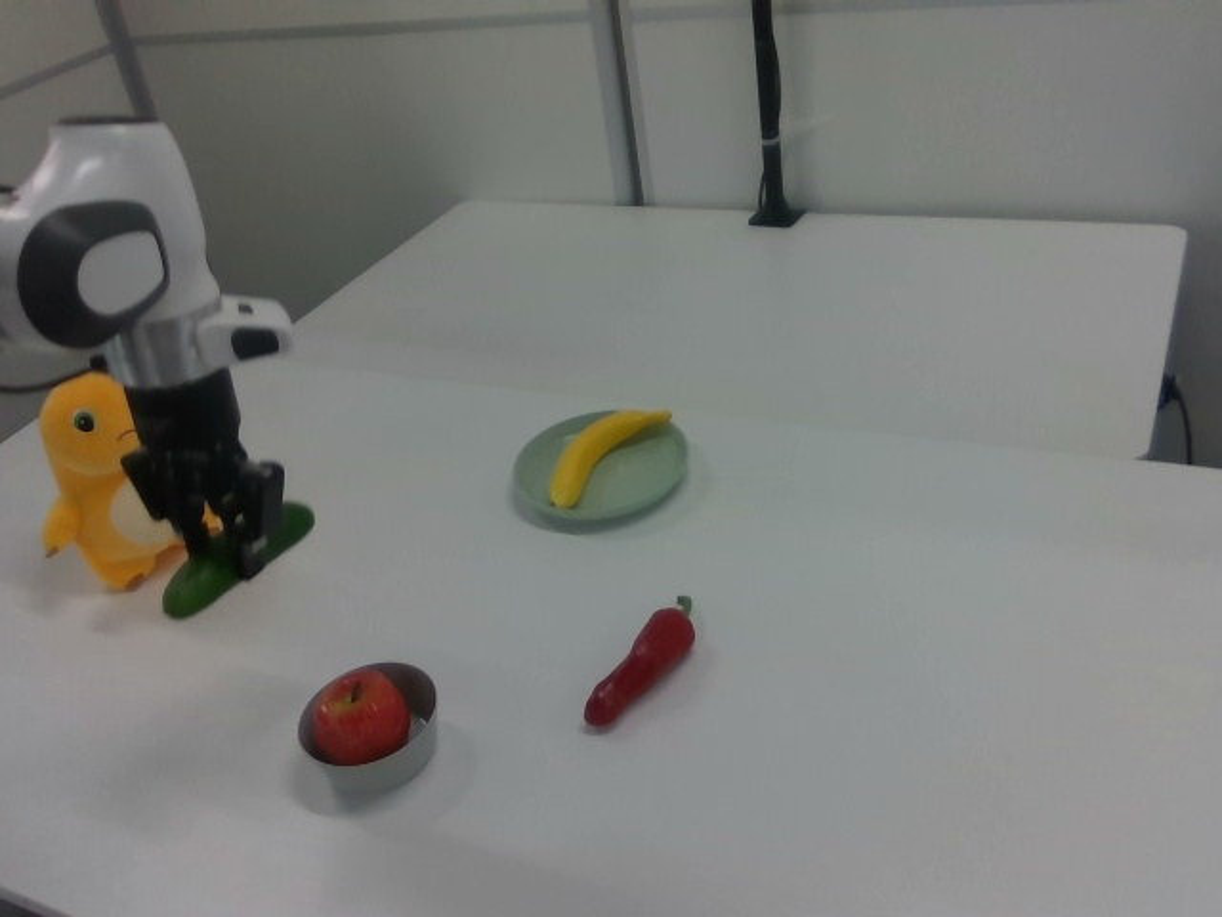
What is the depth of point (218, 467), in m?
0.874
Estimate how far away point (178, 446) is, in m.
0.849
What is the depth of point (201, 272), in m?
0.821
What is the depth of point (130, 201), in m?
0.752
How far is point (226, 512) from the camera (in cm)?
88.8
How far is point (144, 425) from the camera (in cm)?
84.8
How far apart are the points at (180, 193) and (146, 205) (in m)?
0.031
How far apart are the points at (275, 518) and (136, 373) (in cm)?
15.6
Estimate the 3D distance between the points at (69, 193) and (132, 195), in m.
0.044
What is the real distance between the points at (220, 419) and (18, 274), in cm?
19.9
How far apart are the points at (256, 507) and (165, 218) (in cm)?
22.3
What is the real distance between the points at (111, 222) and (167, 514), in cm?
28.3
